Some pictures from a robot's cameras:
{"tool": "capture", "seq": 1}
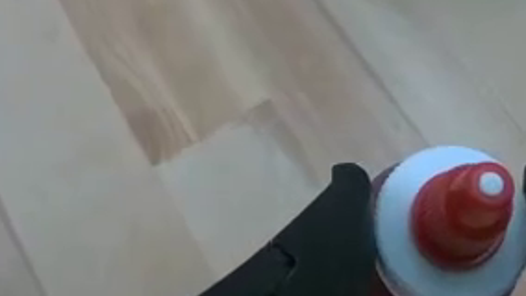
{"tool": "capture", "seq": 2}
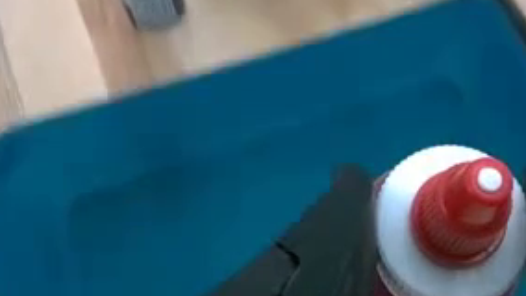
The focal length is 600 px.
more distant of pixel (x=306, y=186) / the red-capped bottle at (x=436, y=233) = pixel (x=306, y=186)
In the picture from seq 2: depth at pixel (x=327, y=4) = 38.2 cm
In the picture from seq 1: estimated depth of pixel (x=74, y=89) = 22.0 cm
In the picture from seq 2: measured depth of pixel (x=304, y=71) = 30.9 cm
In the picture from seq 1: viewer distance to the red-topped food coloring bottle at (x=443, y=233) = 8.7 cm
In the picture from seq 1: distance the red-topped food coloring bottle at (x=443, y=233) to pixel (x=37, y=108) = 16.8 cm
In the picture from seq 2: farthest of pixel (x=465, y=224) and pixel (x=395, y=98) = pixel (x=395, y=98)
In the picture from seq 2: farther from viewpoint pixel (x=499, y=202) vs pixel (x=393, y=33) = pixel (x=393, y=33)
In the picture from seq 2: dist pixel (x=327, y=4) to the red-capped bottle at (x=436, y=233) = 31.2 cm
